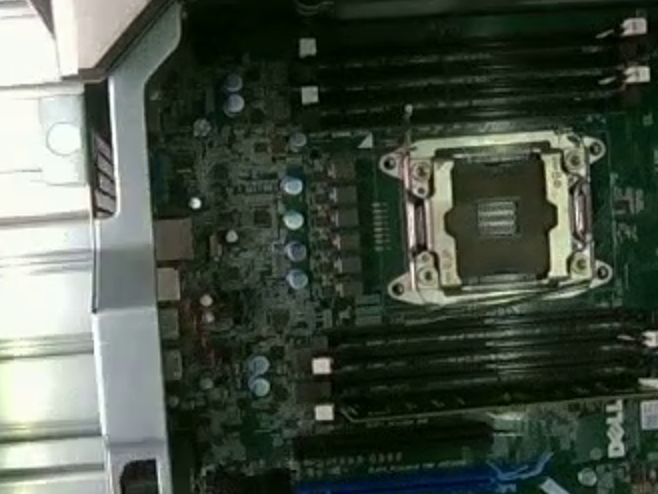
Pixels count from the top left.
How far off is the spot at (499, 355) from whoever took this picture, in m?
0.369 meters from the camera.

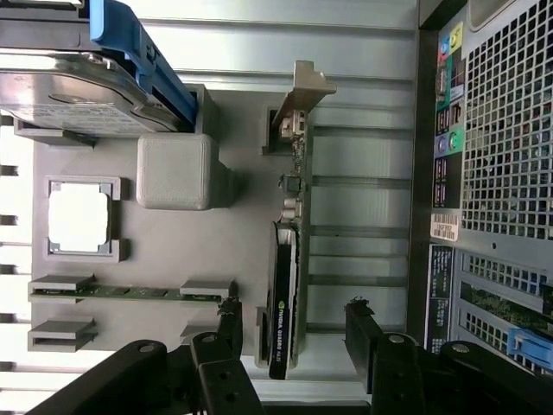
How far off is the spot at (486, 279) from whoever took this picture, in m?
0.217 meters from the camera.

